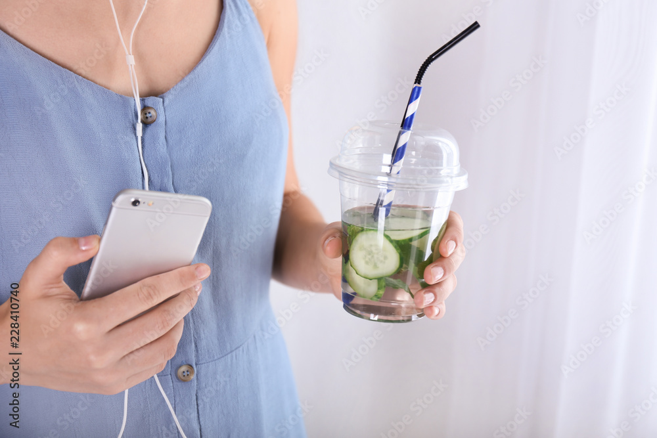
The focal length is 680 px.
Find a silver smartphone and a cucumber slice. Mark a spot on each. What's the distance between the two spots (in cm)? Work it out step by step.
Silver smartphone: at (145, 238), depth ≈ 44.4 cm
Cucumber slice: at (374, 255), depth ≈ 47.1 cm
Offset in the image plane ≈ 15.2 cm
Depth offset = 47.1 - 44.4 = 2.7 cm
Distance = √(offset in the image plane² + depth offset²) = √(15.2² + 2.7²) = 15.4 cm
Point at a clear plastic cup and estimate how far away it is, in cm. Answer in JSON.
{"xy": [405, 224], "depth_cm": 47.0}
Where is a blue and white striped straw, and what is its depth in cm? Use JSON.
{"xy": [409, 120], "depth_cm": 46.2}
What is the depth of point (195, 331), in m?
0.523
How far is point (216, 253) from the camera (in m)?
0.534
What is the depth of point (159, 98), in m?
0.482
